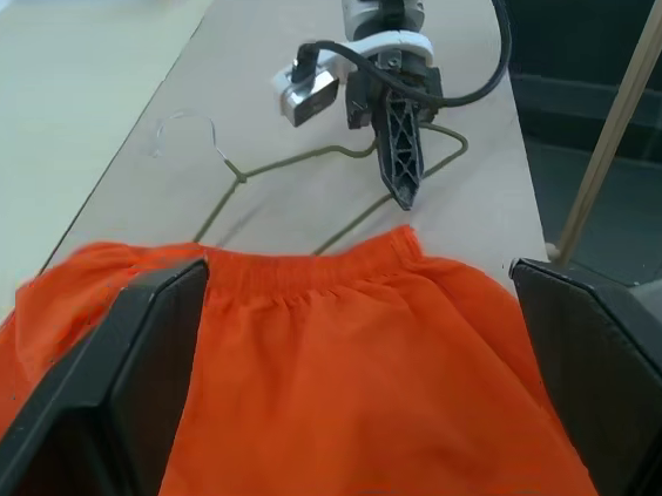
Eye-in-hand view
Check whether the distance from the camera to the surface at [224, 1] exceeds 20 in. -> Yes.
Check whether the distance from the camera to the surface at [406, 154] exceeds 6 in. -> Yes.
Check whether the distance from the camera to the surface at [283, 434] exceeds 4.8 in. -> Yes.
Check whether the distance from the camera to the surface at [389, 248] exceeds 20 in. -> No.
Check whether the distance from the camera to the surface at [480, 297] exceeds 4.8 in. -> Yes.
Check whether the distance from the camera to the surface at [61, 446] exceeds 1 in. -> Yes.
